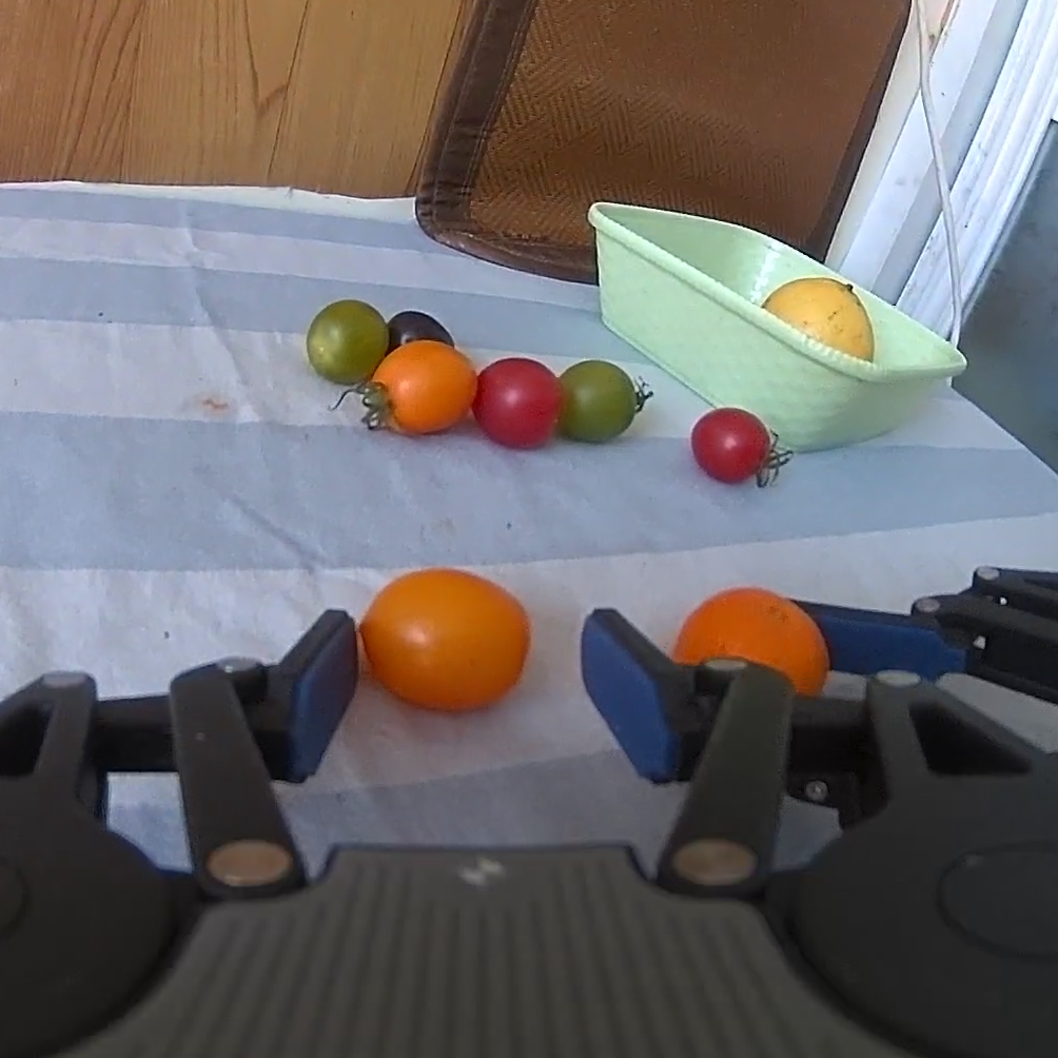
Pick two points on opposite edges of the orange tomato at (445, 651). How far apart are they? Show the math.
Physical size ~ 3.0 cm
Opposite edges: (445, 568), (445, 712)
Size in pixels = 712 - 568 = 144 px
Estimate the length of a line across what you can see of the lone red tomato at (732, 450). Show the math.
Physical size ~ 2.8 cm
Opposite edges: (708, 476), (762, 421)
Size in pixels = sqrt((762 - 708)**2 + (476 - 421)**2) = 77 px
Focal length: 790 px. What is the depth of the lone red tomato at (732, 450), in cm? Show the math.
Distance from the camera = focal length * physical size / size in pixels = 790 * 2.8 / 77 = 28.7 cm
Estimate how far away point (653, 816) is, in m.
0.156
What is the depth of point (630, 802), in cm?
15.7
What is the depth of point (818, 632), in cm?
18.1
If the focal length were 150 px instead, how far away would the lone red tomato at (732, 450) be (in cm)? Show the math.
Distance from the camera = focal length * physical size / size in pixels = 150 * 2.8 / 77 = 5.5 cm
